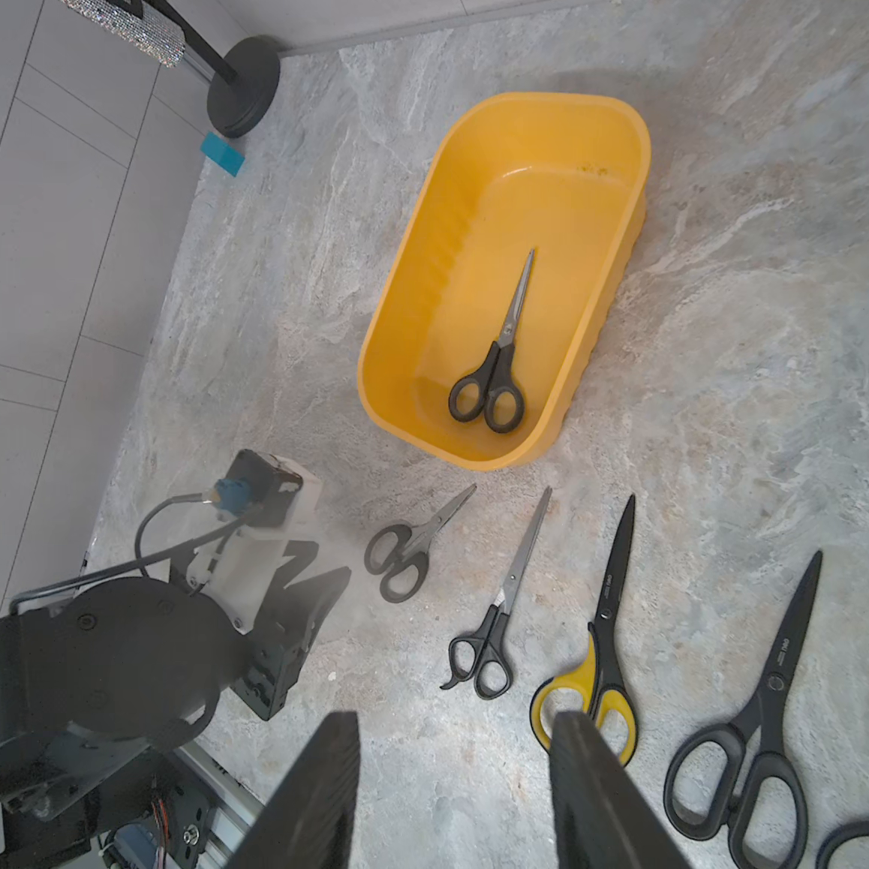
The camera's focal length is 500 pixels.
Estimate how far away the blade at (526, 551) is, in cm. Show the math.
Real size ≈ 8.6 cm
Edges: (500, 610), (549, 501)
Apparent size = √((549 − 500)² + (610 − 501)²) = 120 px
Distance from the camera = focal length × real size / apparent size = 500 × 8.6 / 120 = 35.8 cm
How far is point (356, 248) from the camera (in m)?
0.527
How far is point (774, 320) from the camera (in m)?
0.329
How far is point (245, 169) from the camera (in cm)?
64.1
